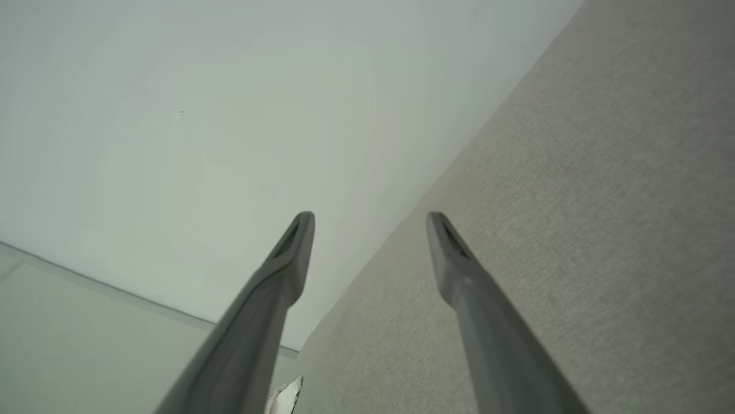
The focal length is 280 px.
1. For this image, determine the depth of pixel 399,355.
It's roughly 30.3 centimetres from the lens.
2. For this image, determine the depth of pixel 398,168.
It's roughly 65.1 centimetres from the lens.
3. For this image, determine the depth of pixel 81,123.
It's roughly 65.7 centimetres from the lens.
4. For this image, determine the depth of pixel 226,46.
It's roughly 54.9 centimetres from the lens.
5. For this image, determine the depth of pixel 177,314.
It's roughly 101.6 centimetres from the lens.
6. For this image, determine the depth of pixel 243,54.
It's roughly 55.5 centimetres from the lens.
